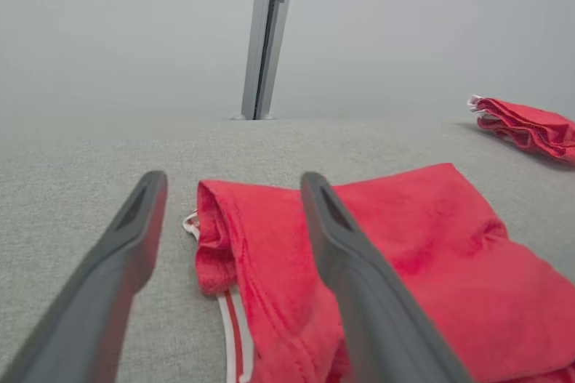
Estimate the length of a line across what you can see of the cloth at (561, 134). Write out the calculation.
Real size ~ 5.2 cm
Edges: (552, 160), (568, 118)
Apparent size = sqrt((568 - 552)**2 + (160 - 118)**2) = 45 px
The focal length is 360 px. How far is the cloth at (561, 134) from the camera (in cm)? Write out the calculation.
Depth = focal length * real size / apparent size = 360 * 5.2 / 45 = 41.6 cm
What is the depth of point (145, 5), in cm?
61.6
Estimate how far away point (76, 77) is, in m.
0.649
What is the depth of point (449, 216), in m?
0.234
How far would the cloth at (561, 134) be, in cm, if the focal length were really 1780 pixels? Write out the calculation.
Depth = focal length * real size / apparent size = 1780 * 5.2 / 45 = 205.7 cm
